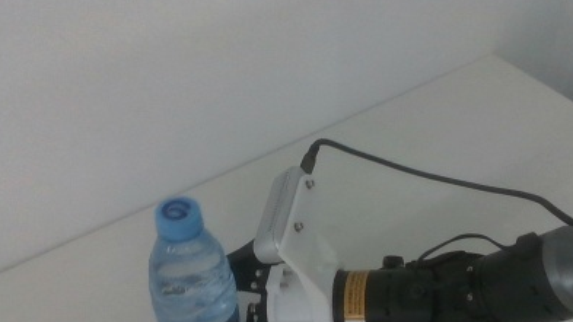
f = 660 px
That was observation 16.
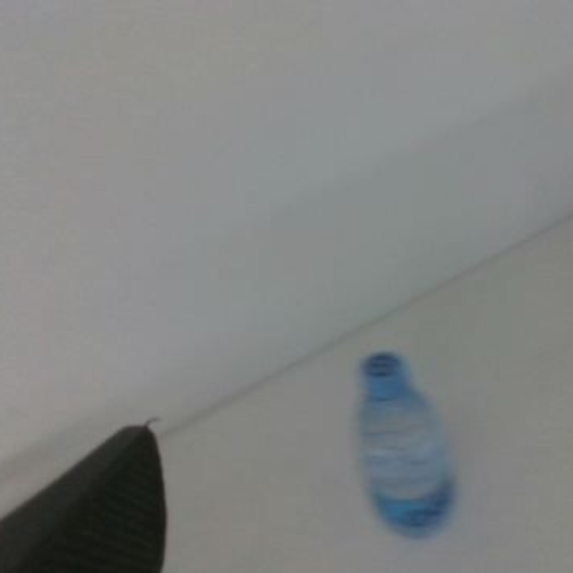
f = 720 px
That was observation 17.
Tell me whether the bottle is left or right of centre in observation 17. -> right
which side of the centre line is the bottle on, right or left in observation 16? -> left
